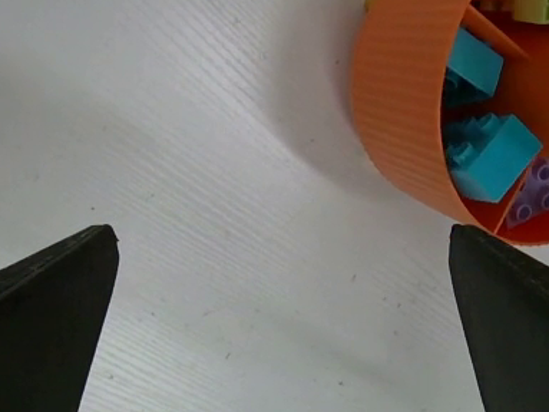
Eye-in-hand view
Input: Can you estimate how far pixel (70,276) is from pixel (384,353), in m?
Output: 0.290 m
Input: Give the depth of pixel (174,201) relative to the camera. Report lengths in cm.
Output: 29.0 cm
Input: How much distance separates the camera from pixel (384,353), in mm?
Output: 378 mm
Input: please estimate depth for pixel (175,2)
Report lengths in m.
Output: 0.261 m
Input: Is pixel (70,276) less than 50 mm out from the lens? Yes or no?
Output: no
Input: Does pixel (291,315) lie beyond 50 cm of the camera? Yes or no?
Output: no
